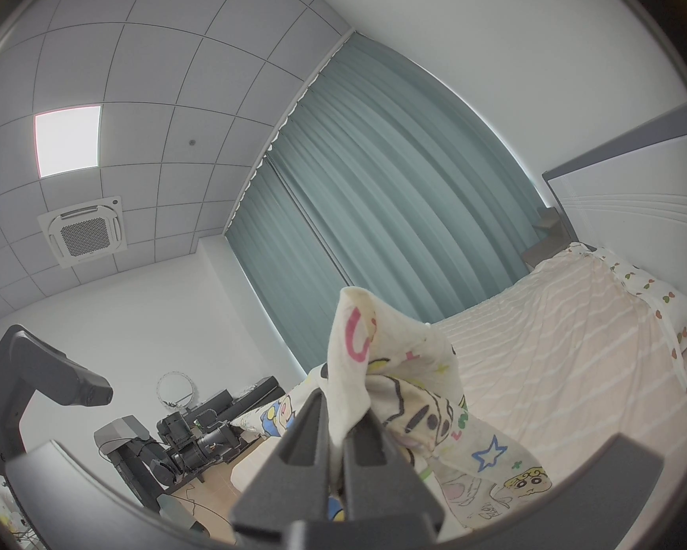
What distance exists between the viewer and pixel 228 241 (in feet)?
10.280

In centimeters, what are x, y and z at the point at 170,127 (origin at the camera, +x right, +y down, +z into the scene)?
(-147.5, -130.3, 116.3)

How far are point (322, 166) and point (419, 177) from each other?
94.9cm

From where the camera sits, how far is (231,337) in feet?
8.896

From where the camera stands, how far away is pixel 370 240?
5.947ft

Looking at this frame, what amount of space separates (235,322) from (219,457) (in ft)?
9.225

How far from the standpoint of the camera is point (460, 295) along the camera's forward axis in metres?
1.519

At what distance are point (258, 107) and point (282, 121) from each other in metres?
0.375

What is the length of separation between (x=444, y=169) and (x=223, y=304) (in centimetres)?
320.7

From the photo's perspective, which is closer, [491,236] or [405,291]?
[491,236]

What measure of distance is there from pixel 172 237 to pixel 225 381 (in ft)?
7.143

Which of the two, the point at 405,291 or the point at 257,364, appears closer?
the point at 405,291

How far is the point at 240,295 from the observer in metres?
2.834

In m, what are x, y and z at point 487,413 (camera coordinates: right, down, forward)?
(0.433, 0.402, 0.458)

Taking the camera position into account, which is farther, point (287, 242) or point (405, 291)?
point (287, 242)

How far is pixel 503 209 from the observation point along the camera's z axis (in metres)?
1.235

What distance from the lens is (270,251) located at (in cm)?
258.1

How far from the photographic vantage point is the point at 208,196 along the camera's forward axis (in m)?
2.215

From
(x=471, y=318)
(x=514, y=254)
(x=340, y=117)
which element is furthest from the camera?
(x=340, y=117)

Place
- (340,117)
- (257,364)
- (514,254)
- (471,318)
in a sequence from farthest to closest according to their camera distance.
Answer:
(257,364) > (340,117) > (514,254) > (471,318)

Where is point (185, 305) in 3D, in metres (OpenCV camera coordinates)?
(-2.326, 0.434, 2.488)

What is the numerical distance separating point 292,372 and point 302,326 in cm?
79.4

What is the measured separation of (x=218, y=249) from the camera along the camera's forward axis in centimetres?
292.5
